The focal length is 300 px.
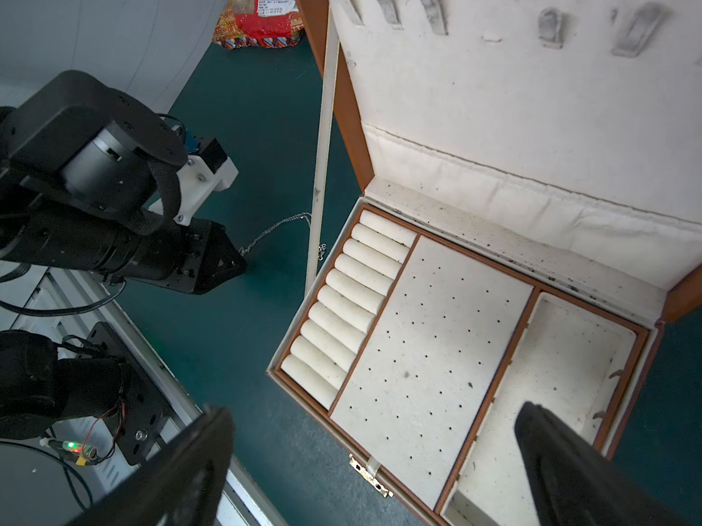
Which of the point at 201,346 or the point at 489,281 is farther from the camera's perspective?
the point at 201,346

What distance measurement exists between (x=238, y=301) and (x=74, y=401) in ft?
0.620

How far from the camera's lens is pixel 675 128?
0.379ft

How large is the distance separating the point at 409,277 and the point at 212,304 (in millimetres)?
279

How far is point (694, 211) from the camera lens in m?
0.135

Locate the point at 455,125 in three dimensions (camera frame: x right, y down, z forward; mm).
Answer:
(66, -80, 183)

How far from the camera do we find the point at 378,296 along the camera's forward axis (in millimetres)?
245

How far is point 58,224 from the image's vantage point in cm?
21.0

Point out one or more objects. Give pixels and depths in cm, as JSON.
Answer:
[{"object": "small shiny gold metal clasp", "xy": [370, 472], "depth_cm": 20.9}]

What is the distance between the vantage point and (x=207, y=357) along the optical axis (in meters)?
0.381

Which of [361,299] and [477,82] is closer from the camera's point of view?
[477,82]

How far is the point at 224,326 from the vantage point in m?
0.384

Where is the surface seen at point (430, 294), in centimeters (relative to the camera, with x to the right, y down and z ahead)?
(6.2, 2.2, 22.8)

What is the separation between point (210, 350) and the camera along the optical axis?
38.3cm

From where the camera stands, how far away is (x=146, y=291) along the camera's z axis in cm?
46.0

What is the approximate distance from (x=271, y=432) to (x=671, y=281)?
346 millimetres

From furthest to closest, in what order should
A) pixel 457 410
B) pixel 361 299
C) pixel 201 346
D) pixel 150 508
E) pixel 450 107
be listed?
pixel 201 346 → pixel 361 299 → pixel 457 410 → pixel 450 107 → pixel 150 508
